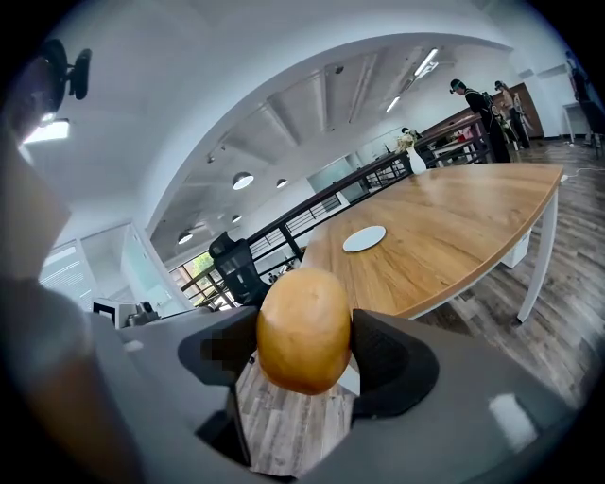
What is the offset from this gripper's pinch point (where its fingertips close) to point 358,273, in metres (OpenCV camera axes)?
(0.149, 0.036, 0.235)

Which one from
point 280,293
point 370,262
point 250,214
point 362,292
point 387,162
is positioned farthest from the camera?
point 250,214

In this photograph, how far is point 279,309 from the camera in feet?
0.273

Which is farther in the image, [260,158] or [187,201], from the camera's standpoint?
[260,158]

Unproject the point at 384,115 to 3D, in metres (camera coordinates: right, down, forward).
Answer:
(3.305, -4.976, 4.226)

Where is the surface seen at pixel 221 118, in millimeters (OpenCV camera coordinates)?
(-814, -1206, 1063)

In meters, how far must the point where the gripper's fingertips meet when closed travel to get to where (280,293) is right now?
0.022

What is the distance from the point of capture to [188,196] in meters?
4.104

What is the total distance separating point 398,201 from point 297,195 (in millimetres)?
6491

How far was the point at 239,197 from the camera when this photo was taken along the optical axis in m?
6.446

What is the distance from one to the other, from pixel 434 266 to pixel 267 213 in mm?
7002

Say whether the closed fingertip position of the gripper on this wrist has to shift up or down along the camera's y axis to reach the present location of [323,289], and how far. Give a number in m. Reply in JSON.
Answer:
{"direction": "up", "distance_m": 0.019}

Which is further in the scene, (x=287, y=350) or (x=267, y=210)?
(x=267, y=210)

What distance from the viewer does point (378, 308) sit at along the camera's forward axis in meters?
0.221

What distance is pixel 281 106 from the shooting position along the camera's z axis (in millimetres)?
3173

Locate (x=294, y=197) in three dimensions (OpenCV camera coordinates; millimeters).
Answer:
(-399, -2018, 6766)

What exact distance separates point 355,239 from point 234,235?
7.349 meters

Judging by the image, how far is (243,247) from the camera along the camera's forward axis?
4.098 ft

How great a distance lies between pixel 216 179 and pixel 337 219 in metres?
5.308

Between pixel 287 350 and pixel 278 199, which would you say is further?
pixel 278 199

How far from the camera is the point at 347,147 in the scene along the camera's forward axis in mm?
5545

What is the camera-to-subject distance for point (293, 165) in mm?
6307

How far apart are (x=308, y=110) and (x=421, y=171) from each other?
4.995 metres

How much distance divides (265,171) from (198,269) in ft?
17.948

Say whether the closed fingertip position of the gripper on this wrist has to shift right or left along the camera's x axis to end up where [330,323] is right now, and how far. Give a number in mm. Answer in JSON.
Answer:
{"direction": "right", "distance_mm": 24}

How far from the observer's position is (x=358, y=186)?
613.0cm

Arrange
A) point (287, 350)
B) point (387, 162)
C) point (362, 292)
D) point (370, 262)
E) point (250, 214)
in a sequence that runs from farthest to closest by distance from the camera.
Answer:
point (250, 214), point (387, 162), point (370, 262), point (362, 292), point (287, 350)
